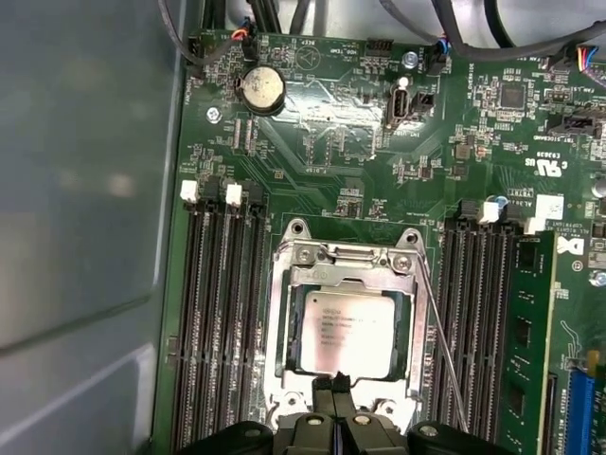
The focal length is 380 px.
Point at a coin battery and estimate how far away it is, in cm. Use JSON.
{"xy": [261, 89], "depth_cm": 18.0}
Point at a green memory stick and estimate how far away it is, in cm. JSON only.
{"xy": [525, 351], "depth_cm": 16.2}
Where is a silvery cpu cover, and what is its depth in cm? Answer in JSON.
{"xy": [281, 312], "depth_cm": 18.2}
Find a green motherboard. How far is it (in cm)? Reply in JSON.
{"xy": [360, 160], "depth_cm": 18.5}
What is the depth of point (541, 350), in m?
0.15
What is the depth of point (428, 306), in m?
0.18
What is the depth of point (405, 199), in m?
0.18
